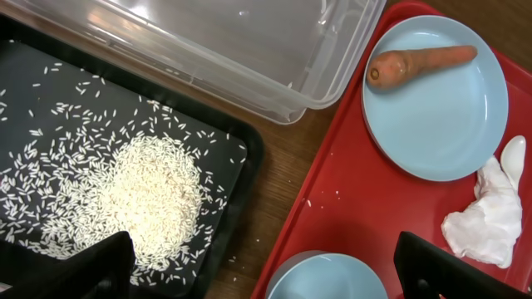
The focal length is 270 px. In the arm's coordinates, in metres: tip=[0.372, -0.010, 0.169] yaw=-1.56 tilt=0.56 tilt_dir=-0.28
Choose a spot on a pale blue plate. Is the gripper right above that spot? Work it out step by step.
Pale blue plate: at (436, 120)
Spot straight below the gripper: (234, 199)
Gap right in the picture ≈ 0.236 m
Gap up in the picture ≈ 0.087 m
Picture right, in the arm's axes = (cos(yaw), sin(yaw)) = (cos(-1.56), sin(-1.56)) = (0.011, -1.000)
Picture up, in the arm's axes = (-sin(yaw), cos(yaw)) = (1.000, 0.011)
Move = gap right * picture right + gap up * picture up = 0.236 * (0.011, -1.000) + 0.087 * (1.000, 0.011) = (0.090, -0.235) m
New position = tip + move = (0.372, -0.010) + (0.090, -0.235) = (0.462, -0.245) m
Length of the move = sqrt(0.090^2 + (-0.235)^2) = 0.252 m
Lined up (within 0.02 m)? 0.252 >= 0.02, so no
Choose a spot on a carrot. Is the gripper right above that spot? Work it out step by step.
Carrot: at (397, 66)
Spot straight below the gripper: (234, 199)
Gap right in the picture ≈ 0.158 m
Gap up in the picture ≈ 0.132 m
Picture right, in the arm's axes = (cos(yaw), sin(yaw)) = (cos(-1.56), sin(-1.56)) = (0.011, -1.000)
Picture up, in the arm's axes = (-sin(yaw), cos(yaw)) = (1.000, 0.011)
Move = gap right * picture right + gap up * picture up = 0.158 * (0.011, -1.000) + 0.132 * (1.000, 0.011) = (0.134, -0.157) m
New position = tip + move = (0.372, -0.010) + (0.134, -0.157) = (0.506, -0.167) m
Length of the move = sqrt(0.134^2 + (-0.157)^2) = 0.206 m
Lined up (within 0.02 m)? 0.206 >= 0.02, so no
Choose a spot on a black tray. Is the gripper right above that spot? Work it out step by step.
Black tray: at (21, 73)
Spot straight below the gripper: (234, 199)
Gap right in the picture ≈ -0.193 m
Gap up in the picture ≈ 0.112 m
Picture right, in the arm's axes = (cos(yaw), sin(yaw)) = (cos(-1.56), sin(-1.56)) = (0.011, -1.000)
Picture up, in the arm's axes = (-sin(yaw), cos(yaw)) = (1.000, 0.011)
Move = gap right * picture right + gap up * picture up = -0.193 * (0.011, -1.000) + 0.112 * (1.000, 0.011) = (0.110, 0.194) m
New position = tip + move = (0.372, -0.010) + (0.110, 0.194) = (0.482, 0.184) m
Length of the move = sqrt(0.110^2 + 0.194^2) = 0.223 m
Lined up (within 0.02 m)? 0.223 >= 0.02, so no
